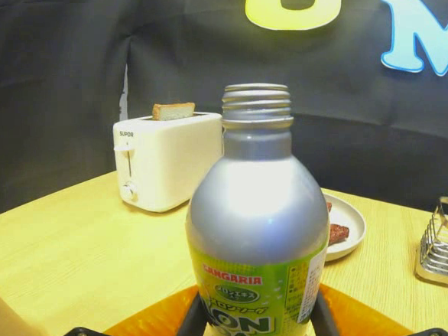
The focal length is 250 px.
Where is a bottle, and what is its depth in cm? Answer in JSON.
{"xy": [258, 208], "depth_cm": 8.4}
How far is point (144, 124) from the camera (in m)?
0.355
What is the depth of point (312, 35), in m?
0.514
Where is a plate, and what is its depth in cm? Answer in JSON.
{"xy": [346, 216], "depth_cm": 38.4}
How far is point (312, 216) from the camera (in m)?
0.090
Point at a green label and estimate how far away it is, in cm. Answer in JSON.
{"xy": [258, 298], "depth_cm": 9.2}
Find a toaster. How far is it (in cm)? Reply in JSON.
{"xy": [166, 151], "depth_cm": 37.7}
